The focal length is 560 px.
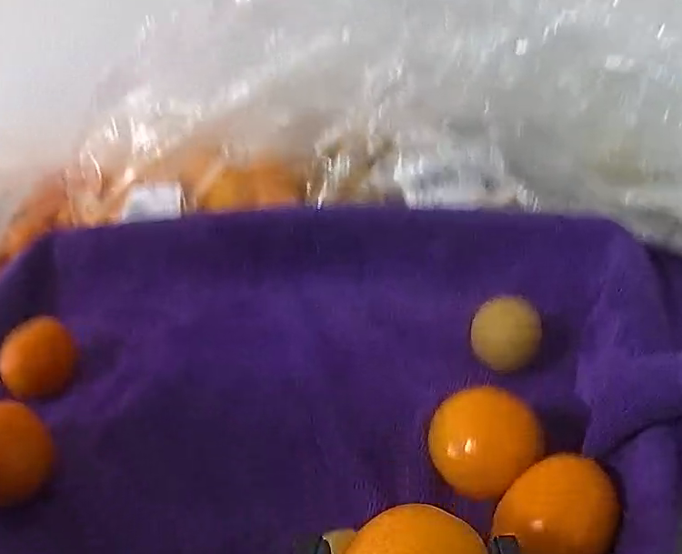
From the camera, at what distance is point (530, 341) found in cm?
18.6

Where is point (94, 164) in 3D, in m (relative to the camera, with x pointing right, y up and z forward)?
(-0.174, 0.087, 0.369)

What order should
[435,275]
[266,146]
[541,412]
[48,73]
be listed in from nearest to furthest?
[541,412] < [435,275] < [266,146] < [48,73]

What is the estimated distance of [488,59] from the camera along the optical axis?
290 mm

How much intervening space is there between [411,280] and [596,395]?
0.382 feet

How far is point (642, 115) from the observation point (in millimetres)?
273

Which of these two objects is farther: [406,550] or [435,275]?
[435,275]

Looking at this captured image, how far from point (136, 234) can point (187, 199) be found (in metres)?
0.037

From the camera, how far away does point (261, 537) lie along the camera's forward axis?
0.520 ft

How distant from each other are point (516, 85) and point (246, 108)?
0.165m

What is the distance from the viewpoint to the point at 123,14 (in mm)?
369

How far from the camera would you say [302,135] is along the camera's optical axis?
0.342 m

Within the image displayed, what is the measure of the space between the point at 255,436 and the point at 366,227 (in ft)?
0.350

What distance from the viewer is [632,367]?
13.3 cm

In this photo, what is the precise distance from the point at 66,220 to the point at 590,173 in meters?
0.340

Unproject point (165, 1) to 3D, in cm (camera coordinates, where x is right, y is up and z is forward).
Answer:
(-12.8, 20.5, 35.9)

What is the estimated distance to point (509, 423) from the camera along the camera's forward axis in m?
0.145

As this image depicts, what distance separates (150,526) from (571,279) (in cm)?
18.4

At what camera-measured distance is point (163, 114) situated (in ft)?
1.174

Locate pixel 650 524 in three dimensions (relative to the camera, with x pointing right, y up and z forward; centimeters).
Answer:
(7.4, -5.6, 11.0)

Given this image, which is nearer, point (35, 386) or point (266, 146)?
point (35, 386)

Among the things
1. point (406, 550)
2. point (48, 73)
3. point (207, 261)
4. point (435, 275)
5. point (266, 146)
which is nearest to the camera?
point (406, 550)

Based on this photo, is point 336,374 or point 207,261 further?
point 207,261
